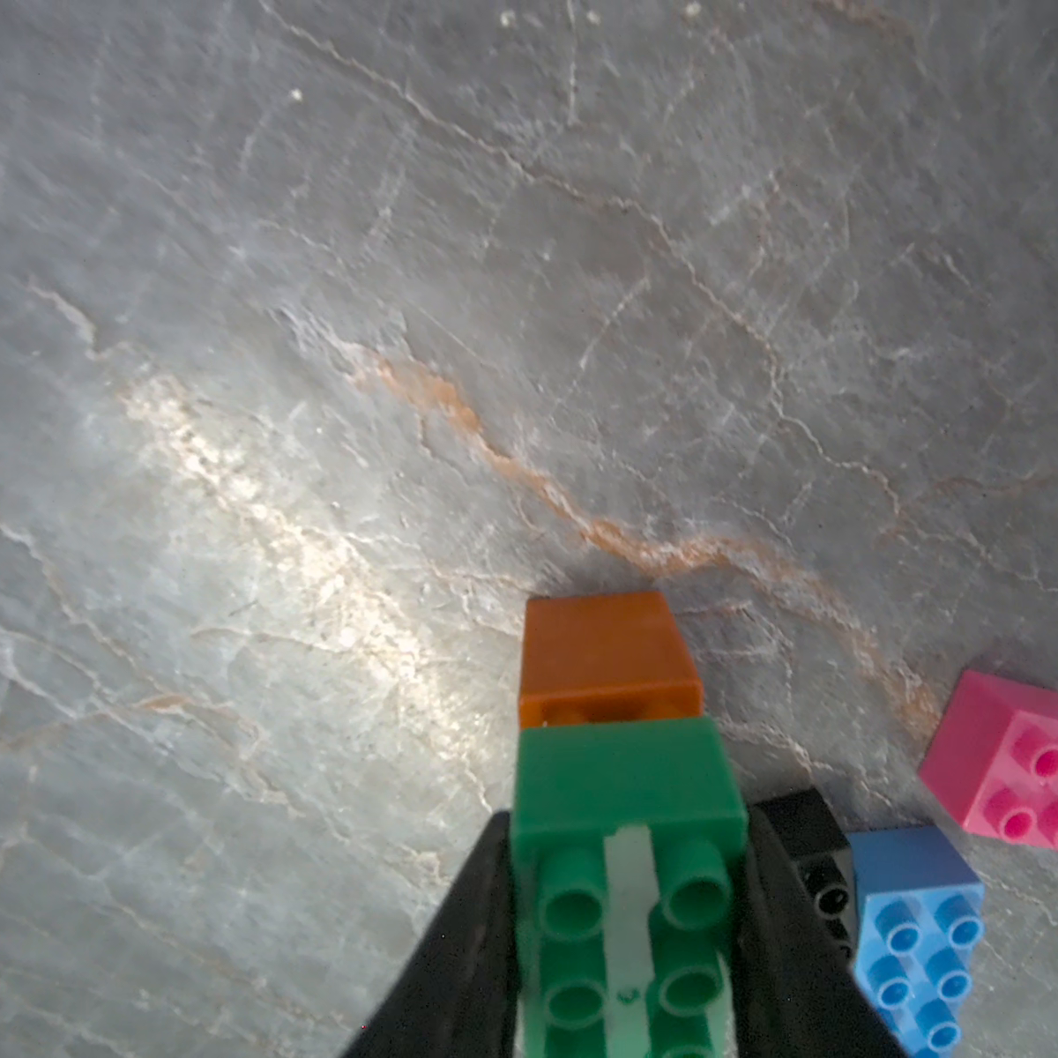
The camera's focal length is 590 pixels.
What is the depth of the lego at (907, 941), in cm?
14.1
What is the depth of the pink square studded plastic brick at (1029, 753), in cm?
14.0
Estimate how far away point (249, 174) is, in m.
0.106
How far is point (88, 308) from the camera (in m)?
0.109
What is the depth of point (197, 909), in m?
0.143
